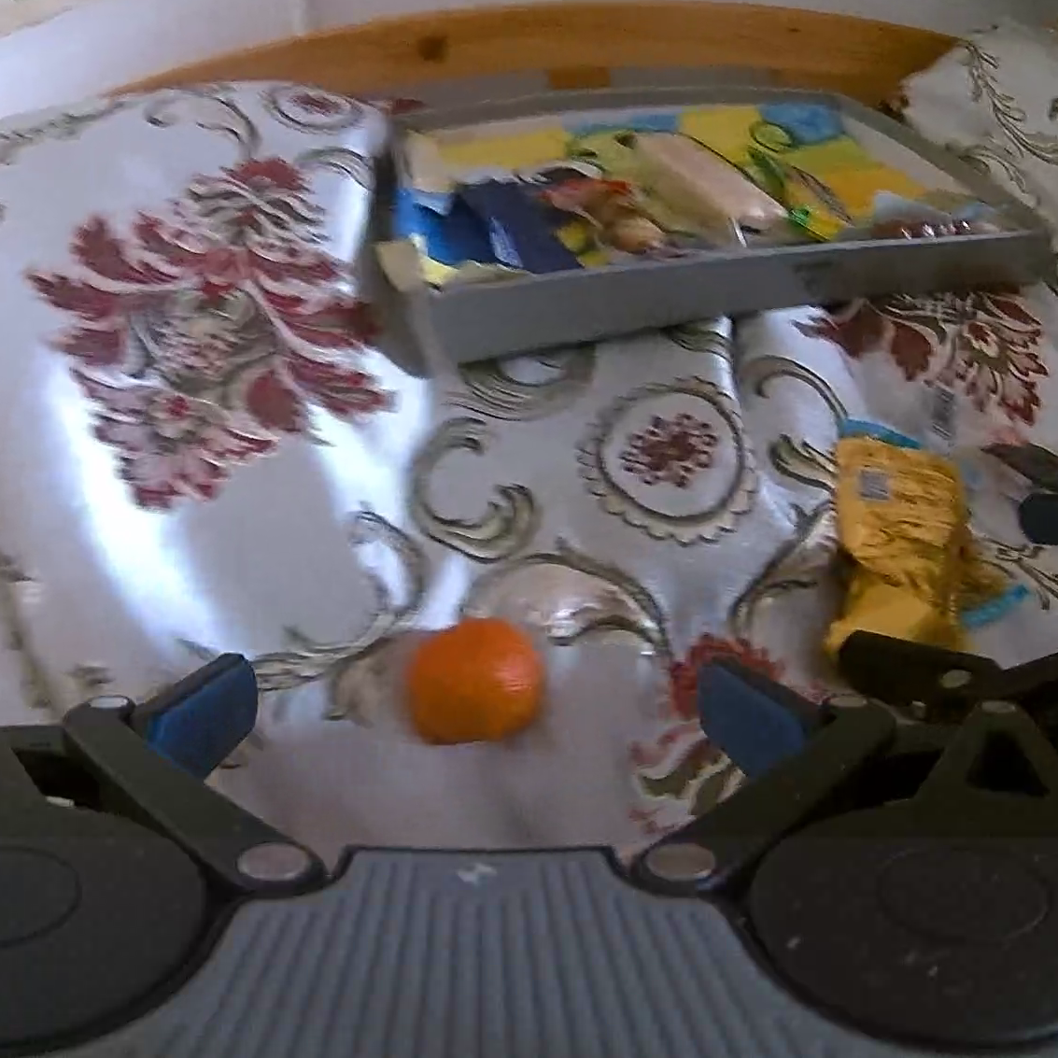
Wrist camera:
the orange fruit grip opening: 4.0 cm
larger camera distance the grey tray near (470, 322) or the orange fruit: The grey tray
